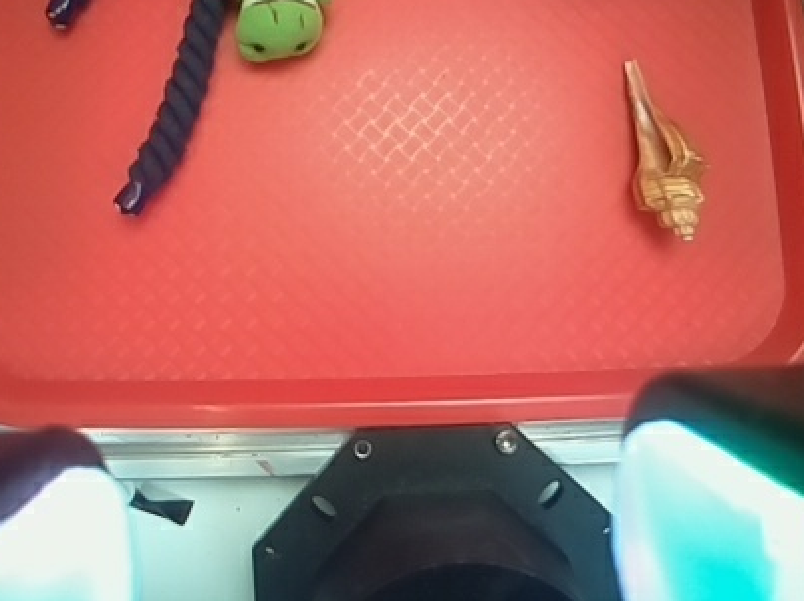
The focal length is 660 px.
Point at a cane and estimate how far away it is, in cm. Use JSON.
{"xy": [195, 56], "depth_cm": 30.2}
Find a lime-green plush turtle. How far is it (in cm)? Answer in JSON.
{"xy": [276, 0], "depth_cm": 29.3}
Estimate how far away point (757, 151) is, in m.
0.305
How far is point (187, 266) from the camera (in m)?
0.298
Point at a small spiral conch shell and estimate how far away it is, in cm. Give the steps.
Position in the image: (664, 159)
Edge pixels: (637, 153), (695, 149)
Apparent size = sqrt((695 - 637)^2 + (153 - 149)^2) = 58 px
Actual size: about 2.4 cm
Depth = focal length * actual size / apparent size = 660 * 2.4 / 58 = 27.3 cm
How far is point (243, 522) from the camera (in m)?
0.294
